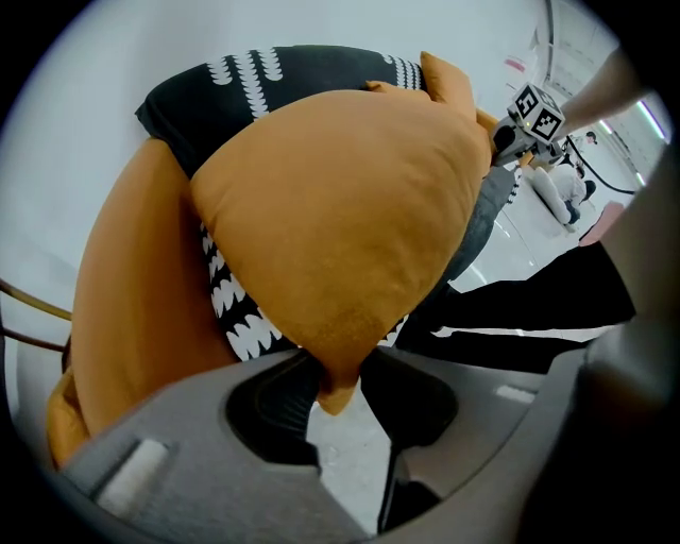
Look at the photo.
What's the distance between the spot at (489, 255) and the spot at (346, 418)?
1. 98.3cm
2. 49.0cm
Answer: 1
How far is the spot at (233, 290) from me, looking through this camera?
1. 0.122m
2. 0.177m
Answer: 2
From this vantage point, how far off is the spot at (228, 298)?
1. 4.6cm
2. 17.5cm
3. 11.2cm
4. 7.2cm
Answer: 2
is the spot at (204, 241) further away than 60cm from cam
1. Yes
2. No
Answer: 2
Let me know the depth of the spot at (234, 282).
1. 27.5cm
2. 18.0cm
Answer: 2
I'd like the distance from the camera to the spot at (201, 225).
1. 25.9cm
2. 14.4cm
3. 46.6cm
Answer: 1
